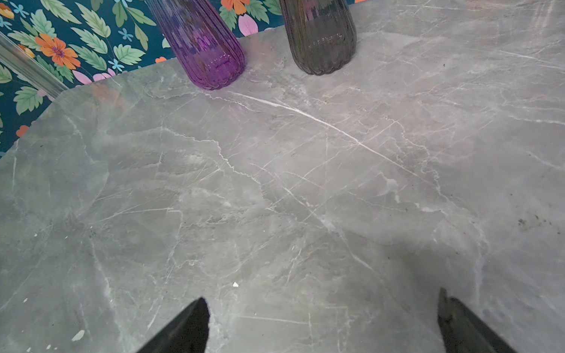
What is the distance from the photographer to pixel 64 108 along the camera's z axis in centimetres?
69.6

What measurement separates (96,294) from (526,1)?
642 millimetres

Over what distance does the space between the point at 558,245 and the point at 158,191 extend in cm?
43.1

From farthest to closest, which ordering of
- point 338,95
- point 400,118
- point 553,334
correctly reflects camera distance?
point 338,95 > point 400,118 > point 553,334

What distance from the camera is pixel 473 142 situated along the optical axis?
0.225 meters

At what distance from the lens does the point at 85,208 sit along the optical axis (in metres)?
0.427

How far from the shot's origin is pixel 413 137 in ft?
0.840

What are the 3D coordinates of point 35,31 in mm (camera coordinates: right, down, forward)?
(-570, -322, 692)

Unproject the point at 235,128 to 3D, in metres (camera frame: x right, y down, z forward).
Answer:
(-0.065, -0.069, 0.391)

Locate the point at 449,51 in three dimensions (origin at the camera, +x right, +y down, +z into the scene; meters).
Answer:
(0.222, -0.157, 0.300)

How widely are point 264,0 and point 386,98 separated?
376 millimetres

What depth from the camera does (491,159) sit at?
20.9cm

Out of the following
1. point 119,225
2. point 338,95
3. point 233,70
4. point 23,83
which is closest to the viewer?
point 338,95

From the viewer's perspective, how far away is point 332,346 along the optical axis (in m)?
0.194

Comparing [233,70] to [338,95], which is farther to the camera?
[233,70]

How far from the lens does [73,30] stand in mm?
668

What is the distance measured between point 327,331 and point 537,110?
281 millimetres

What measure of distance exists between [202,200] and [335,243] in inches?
7.16

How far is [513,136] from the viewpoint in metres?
0.211

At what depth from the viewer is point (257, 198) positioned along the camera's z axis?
0.302 metres

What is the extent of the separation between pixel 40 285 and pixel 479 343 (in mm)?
470

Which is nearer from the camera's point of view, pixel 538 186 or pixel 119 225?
pixel 538 186

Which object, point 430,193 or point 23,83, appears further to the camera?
point 23,83
